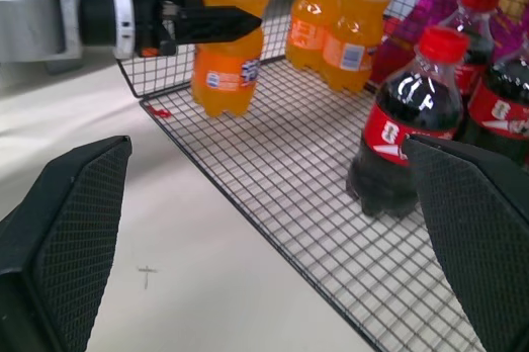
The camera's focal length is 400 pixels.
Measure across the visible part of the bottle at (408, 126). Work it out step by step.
Physical span ≈ 15.5 cm
Endpoints: (365, 213), (456, 31)
Apparent span = √((456 - 365)² + (213 - 31)²) = 203 px
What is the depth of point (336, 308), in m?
0.267
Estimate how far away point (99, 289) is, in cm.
7.9
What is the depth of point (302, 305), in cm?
26.6
